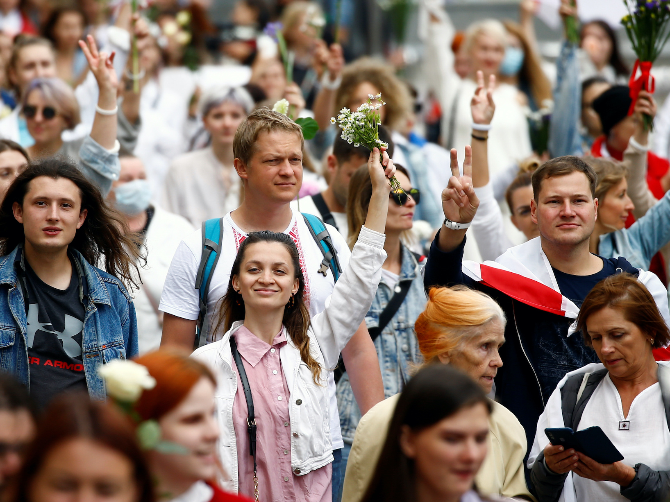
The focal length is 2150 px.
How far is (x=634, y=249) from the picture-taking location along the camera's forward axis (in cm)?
1170

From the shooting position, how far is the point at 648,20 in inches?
520

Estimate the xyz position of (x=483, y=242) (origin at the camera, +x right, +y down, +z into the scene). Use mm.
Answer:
(805, -48, 11681)

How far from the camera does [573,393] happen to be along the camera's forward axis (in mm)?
9034

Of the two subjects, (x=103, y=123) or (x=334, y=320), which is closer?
(x=334, y=320)

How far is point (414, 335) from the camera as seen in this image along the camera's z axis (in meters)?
11.0

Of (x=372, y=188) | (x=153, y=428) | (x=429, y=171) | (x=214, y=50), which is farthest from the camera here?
(x=214, y=50)

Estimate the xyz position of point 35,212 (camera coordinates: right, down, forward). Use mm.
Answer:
(-1317, -169, 9421)

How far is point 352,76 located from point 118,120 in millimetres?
1717

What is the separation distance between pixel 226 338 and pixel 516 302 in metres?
1.62

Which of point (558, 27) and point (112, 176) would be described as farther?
point (558, 27)

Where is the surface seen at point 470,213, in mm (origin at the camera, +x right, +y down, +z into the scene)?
(625, -172, 9948)

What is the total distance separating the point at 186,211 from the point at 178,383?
26.0ft

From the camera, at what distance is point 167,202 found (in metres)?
14.6

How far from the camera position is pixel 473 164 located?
37.6 feet

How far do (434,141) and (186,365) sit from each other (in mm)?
14070

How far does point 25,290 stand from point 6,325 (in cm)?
34

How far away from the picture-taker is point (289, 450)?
8.83 meters

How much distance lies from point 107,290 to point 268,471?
1268 millimetres

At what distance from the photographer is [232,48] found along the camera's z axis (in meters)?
22.8

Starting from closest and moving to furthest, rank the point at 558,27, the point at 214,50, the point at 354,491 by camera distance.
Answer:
the point at 354,491
the point at 214,50
the point at 558,27

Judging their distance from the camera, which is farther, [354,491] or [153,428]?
[354,491]

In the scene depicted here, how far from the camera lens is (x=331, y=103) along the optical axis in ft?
51.3
